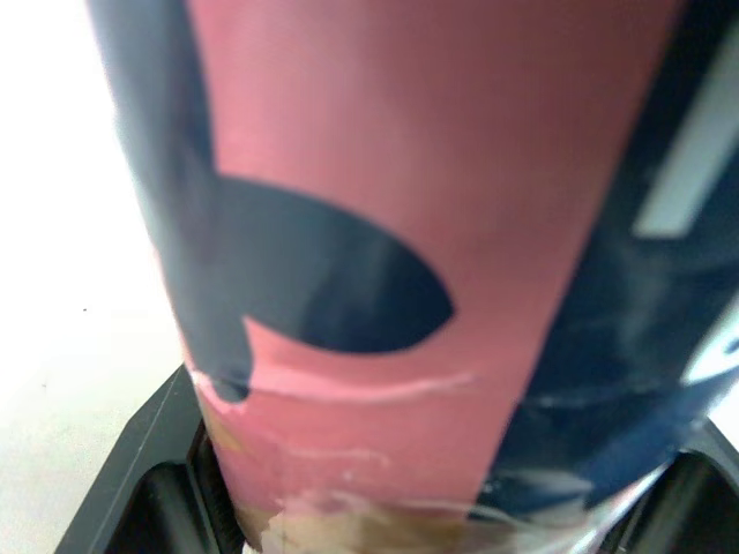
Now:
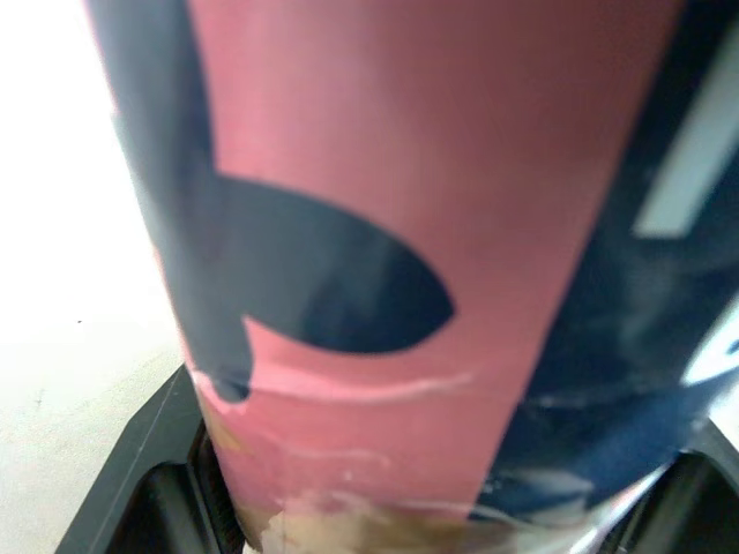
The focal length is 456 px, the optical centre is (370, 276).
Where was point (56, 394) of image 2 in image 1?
[57, 390]
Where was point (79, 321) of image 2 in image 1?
[79, 316]
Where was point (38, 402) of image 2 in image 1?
[40, 398]
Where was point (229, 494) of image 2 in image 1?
on the gripper
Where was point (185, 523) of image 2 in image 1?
on the gripper
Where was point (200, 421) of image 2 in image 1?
on the gripper
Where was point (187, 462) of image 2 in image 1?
on the gripper
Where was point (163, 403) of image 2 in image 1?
on the gripper
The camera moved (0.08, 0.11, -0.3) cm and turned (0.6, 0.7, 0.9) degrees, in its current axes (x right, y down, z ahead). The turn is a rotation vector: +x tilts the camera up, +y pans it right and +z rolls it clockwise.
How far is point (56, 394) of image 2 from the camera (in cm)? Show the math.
Same point in image 1: (57, 390)
Lens distortion: small
Without the rotation = (57, 390) rotated by (-0.6, -0.7, -0.9) degrees = (50, 401)
Disparity in y = 401 - 394 = 7 px, too small to triangulate
Depth ≈ 10.6 cm
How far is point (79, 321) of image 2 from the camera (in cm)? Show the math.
Same point in image 1: (79, 316)
Lens distortion: small
Without the rotation = (79, 316) rotated by (-0.6, -0.7, -0.9) degrees = (72, 326)
Disparity in x = 72 - 79 = -7 px, too small to triangulate
Depth ≈ 11.3 cm
